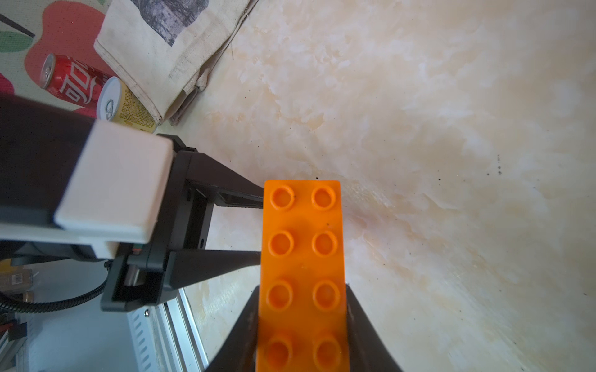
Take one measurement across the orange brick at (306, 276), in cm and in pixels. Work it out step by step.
Physical span ≈ 2.9 cm
Opposite edges: (261, 276), (344, 276)
Span in pixels = 344 - 261 = 83 px
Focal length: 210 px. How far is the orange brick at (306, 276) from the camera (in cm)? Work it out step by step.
Depth = focal length * physical span / span in pixels = 210 * 2.9 / 83 = 7.3 cm
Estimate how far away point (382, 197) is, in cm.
19.1
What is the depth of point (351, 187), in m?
0.20
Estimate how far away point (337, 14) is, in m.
0.24
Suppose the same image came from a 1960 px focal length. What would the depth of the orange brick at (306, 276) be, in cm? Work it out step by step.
Depth = focal length * physical span / span in pixels = 1960 * 2.9 / 83 = 68.5 cm
